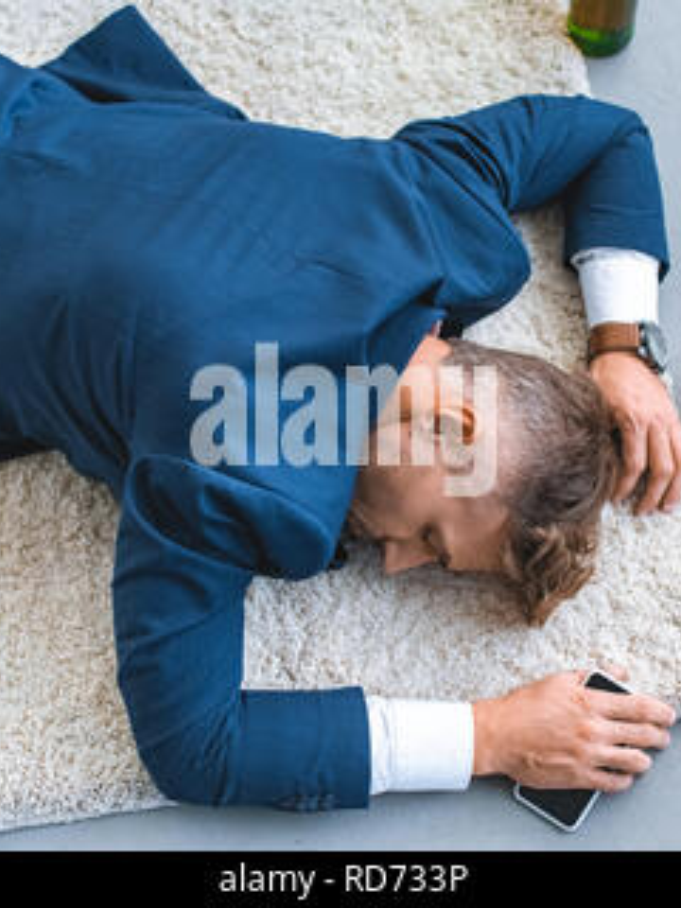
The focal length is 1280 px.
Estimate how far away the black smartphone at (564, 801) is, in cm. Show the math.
Edges: (625, 686), (538, 818)
Physical span across the line of sight ~ 13.7 cm
Span in pixels = sqrt((625 - 538)**2 + (818 - 686)**2) = 158 px
Depth = focal length * physical span / span in pixels = 1280 * 13.7 / 158 = 111.0 cm
